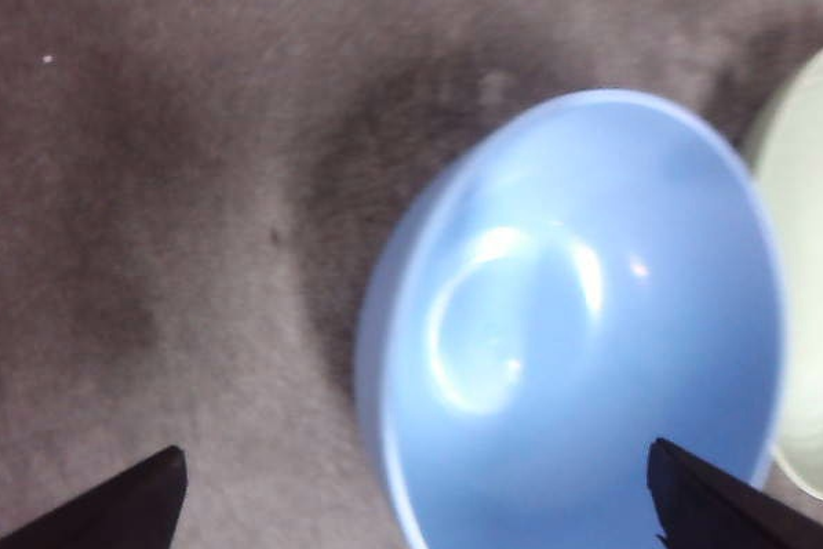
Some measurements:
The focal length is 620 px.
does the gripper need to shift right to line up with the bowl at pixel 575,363 yes
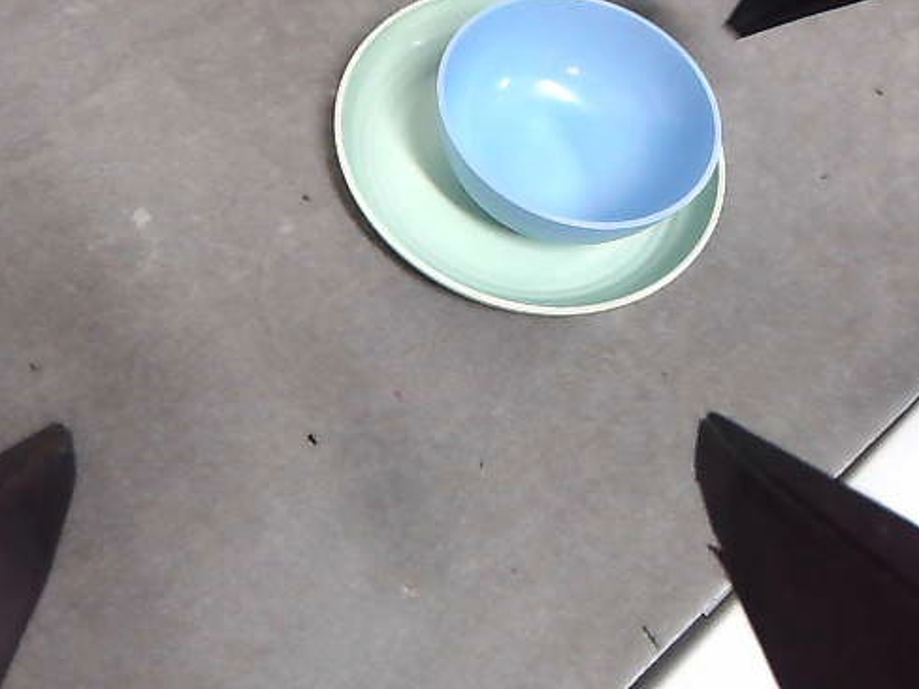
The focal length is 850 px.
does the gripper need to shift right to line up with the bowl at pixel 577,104 yes
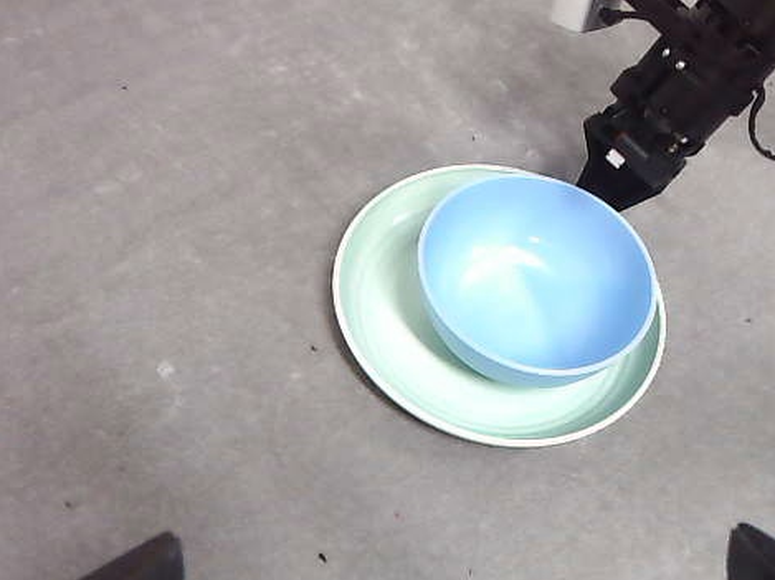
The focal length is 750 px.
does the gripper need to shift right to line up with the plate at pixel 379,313 no
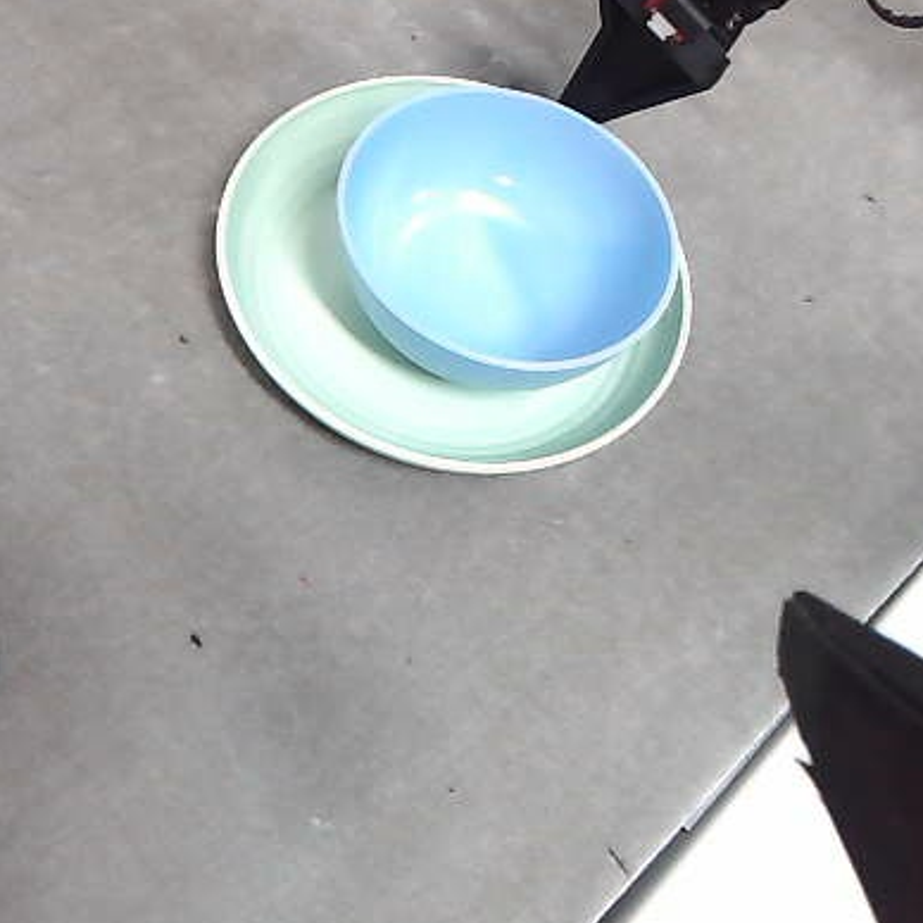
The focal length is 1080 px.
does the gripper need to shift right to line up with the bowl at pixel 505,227 yes
